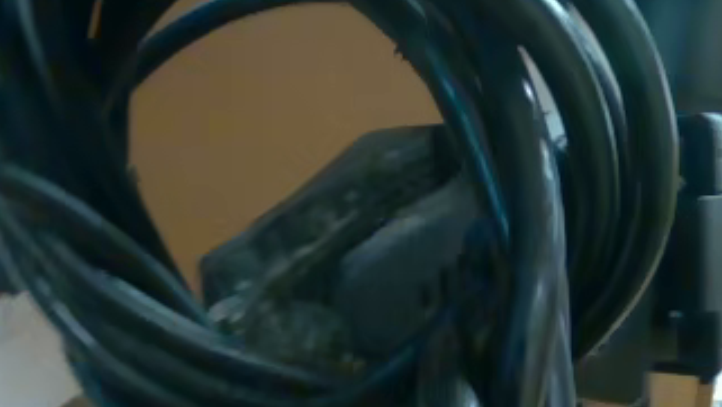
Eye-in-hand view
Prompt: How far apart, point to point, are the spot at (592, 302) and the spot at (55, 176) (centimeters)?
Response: ~8.1 cm

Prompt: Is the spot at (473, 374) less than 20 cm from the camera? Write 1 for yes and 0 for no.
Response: 1

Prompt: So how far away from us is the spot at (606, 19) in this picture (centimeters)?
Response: ~9.2 cm

